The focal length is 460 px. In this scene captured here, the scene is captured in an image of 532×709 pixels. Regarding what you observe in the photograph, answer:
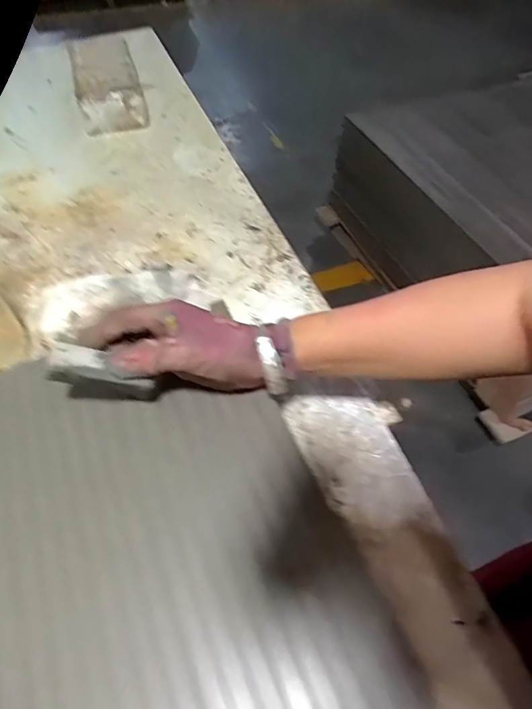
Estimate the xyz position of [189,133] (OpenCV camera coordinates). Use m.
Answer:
(-0.130, -0.375, 0.784)

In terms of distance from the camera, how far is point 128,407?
0.38 m

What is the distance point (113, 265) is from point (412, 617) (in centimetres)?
50.6

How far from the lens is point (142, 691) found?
0.897ft

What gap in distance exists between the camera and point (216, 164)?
2.400 ft

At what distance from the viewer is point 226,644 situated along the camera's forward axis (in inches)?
11.27

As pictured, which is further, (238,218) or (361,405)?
(238,218)

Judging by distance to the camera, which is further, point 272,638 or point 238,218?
point 238,218

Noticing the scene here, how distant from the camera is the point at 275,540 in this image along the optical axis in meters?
0.32

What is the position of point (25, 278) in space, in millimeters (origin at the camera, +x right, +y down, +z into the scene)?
(-303, -96, 580)

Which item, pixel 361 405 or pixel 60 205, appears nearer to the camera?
pixel 361 405

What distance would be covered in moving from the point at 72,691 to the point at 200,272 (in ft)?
1.44

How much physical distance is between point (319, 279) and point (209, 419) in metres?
1.63

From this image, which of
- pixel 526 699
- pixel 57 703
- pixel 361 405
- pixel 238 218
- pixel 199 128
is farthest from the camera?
pixel 199 128

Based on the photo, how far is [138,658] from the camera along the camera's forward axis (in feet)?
0.93

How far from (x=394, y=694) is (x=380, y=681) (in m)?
0.01

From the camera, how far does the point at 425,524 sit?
0.39 m

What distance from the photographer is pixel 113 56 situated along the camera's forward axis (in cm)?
82.3

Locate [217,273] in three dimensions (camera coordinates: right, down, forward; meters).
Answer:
(-0.062, -0.103, 0.588)

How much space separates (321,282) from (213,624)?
174.5cm

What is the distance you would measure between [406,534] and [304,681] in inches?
5.92

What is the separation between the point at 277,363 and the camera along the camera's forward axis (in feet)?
1.15

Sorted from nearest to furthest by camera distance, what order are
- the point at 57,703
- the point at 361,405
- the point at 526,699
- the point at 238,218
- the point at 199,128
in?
the point at 57,703
the point at 526,699
the point at 361,405
the point at 238,218
the point at 199,128
